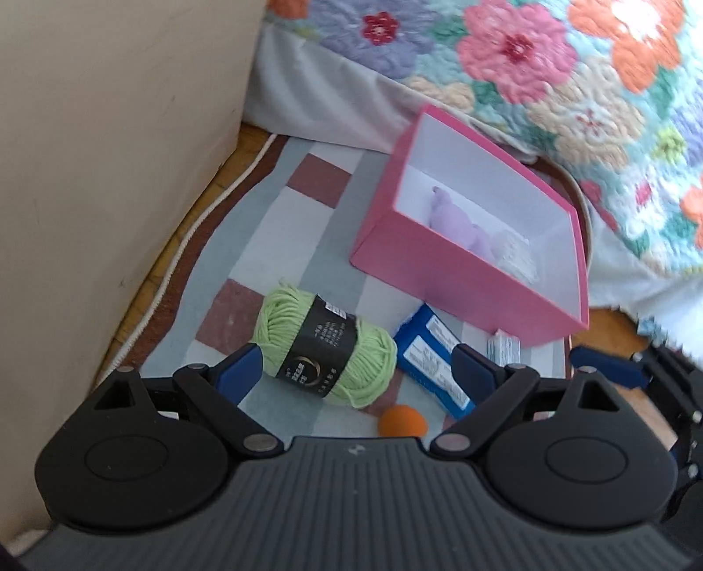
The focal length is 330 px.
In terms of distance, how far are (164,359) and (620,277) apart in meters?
0.68

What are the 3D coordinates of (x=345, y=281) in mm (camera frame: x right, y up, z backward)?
(-9, -13, -346)

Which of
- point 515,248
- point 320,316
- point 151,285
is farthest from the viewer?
point 515,248

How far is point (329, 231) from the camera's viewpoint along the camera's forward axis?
367 millimetres

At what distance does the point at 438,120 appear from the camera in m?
0.38

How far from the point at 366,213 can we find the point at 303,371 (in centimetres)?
21.7

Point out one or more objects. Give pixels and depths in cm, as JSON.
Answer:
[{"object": "orange ball", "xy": [402, 421], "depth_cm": 26.6}, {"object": "yarn", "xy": [325, 349], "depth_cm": 23.0}, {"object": "pink box", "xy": [462, 281], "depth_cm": 31.5}, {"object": "blue packet", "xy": [429, 352], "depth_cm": 32.2}]

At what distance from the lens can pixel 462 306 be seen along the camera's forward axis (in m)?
0.36

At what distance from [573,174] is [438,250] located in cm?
31.4

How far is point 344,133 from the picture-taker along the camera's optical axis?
1.360 feet

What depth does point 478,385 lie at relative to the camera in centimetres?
10.9

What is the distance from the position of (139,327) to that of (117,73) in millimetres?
215

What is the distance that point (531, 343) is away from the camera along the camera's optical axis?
1.250 ft

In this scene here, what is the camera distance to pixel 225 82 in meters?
0.24

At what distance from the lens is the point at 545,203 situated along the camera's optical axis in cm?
42.5

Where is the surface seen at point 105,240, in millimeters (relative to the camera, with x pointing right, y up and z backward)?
(-165, 19, -171)

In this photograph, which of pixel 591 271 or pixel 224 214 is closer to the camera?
pixel 224 214

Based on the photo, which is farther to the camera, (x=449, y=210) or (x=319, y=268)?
(x=449, y=210)
